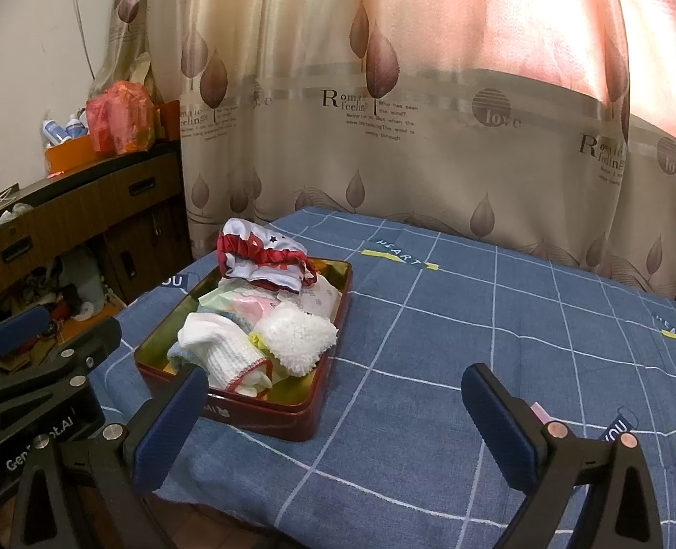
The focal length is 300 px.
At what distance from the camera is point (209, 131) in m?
0.65

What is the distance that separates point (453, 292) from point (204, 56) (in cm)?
74.0

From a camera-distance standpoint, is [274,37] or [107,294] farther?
[107,294]

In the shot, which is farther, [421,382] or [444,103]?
[444,103]

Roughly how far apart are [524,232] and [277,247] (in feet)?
1.63

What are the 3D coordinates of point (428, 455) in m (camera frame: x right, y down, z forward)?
(0.074, 0.147, 0.206)

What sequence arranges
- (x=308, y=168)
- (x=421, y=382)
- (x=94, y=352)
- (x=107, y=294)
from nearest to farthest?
(x=94, y=352)
(x=421, y=382)
(x=308, y=168)
(x=107, y=294)

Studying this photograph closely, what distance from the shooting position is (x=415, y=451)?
0.21m

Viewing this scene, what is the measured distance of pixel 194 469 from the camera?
187 mm

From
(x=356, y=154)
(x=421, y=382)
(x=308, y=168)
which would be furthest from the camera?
(x=308, y=168)

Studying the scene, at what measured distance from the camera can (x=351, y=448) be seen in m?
0.21

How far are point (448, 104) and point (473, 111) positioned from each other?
0.05 meters

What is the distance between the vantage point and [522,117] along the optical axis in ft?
1.43

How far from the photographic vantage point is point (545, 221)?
50.3 cm

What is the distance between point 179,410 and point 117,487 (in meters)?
0.04

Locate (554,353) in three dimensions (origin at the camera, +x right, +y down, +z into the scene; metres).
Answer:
(0.274, 0.099, 0.302)

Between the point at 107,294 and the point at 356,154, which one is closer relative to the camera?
the point at 356,154

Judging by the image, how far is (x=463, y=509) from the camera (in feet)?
0.52

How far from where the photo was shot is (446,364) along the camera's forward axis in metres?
0.30

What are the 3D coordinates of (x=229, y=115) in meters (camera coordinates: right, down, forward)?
(-0.283, -0.420, 0.682)

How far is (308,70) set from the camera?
56.6 centimetres

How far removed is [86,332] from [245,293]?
18.5cm

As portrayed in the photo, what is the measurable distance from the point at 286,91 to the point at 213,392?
640 millimetres
